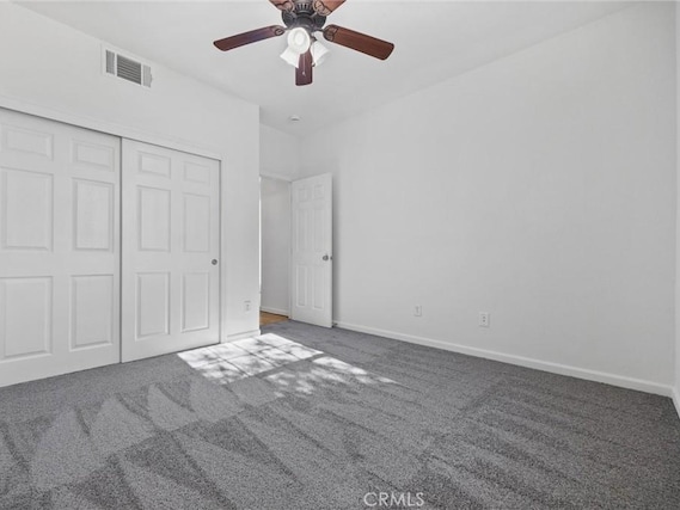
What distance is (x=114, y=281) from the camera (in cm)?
279

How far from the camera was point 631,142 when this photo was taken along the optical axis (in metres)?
2.51

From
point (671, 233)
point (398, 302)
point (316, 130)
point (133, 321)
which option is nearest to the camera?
point (671, 233)

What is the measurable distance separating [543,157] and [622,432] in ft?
6.82

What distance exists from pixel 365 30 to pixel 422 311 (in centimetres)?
271

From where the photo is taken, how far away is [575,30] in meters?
2.72

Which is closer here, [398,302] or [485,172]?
[485,172]

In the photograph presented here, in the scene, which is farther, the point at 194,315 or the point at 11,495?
the point at 194,315

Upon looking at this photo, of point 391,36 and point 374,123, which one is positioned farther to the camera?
point 374,123

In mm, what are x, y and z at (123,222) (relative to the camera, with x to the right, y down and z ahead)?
(-1945, -291, 2826)

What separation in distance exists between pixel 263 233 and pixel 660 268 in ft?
16.3

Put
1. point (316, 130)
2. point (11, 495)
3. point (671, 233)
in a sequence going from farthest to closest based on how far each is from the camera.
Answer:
point (316, 130), point (671, 233), point (11, 495)

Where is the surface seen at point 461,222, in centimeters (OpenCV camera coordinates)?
(122, -33, 335)

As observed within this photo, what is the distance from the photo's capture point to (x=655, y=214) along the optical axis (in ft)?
7.99

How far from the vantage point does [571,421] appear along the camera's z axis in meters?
1.99

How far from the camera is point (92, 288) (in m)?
2.66

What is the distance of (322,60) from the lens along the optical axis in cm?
292

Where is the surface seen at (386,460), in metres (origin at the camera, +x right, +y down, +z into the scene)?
(0.21, 0.96, 1.54)

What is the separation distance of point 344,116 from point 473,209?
2.13m

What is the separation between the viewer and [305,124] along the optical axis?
4.52 m

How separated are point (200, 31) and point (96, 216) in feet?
5.81

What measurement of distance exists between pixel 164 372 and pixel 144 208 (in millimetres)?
1502

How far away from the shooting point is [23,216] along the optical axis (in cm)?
232
